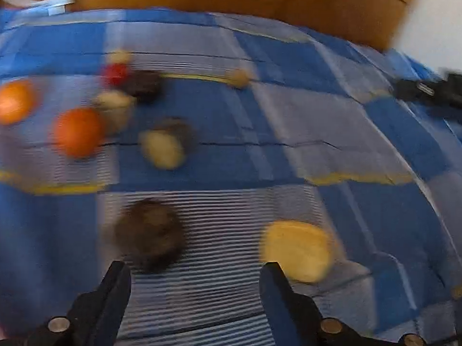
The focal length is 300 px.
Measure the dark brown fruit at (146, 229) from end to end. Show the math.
Real size ≈ 4.4 cm
Edge pixels: (130, 205), (171, 264)
Size in the image = √((171 − 130)² + (264 − 205)²) = 72 px
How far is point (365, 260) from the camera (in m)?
0.205
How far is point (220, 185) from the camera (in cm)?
23.0
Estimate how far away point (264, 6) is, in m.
0.477
